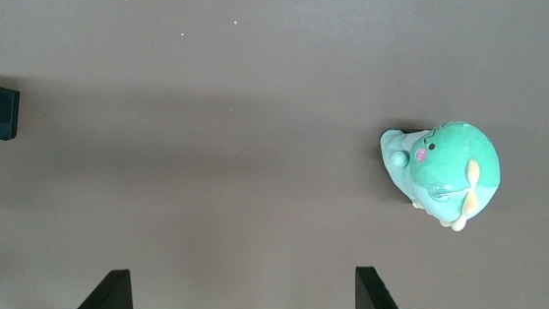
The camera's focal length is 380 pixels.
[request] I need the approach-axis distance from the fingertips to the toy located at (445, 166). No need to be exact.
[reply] 28 centimeters
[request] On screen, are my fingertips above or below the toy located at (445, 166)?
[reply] Below
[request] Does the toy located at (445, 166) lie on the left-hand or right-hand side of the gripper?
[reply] Right
